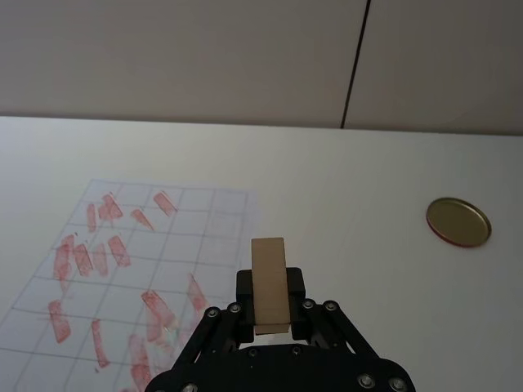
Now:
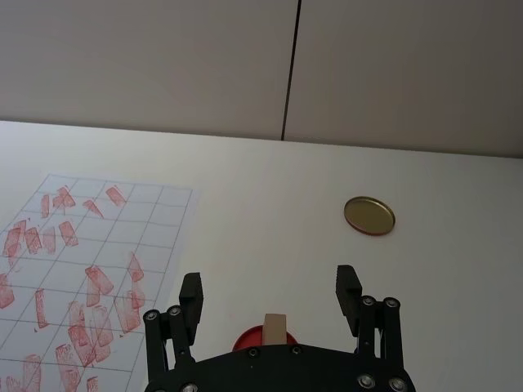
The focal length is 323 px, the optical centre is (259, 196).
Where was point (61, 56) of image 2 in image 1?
[94, 43]
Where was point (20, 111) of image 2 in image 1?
[54, 105]
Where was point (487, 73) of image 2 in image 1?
out of view
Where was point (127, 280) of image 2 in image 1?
[188, 308]
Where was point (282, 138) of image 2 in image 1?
[342, 125]
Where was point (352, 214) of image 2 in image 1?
[437, 219]
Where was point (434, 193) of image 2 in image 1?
out of view
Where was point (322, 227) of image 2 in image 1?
[403, 238]
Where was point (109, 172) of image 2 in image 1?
[155, 175]
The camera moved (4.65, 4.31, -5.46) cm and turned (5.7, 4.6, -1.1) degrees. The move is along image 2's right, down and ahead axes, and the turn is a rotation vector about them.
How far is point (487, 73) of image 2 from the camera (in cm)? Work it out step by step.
In image 1: out of view, so can't triangulate
Depth by eye ≈ 47.2 cm
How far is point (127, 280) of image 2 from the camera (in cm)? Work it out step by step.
In image 1: (188, 308)
Lens distortion: small
Corrected for the turn = (188, 308) rotated by (-5.7, -4.6, 1.1) degrees = (154, 347)
Shift in y = 347 − 280 = 67 px
Pixels from centre = 347 − 196 = 151 px
Depth = (focal length × move down − pixels from centre × move ahead) ÷ shift = (323 × 4.31 − 151 × (-5.46)) ÷ 67 = (1392.13 − (-824.46)) ÷ 67 = 2216.59 ÷ 67 = 33.1 cm
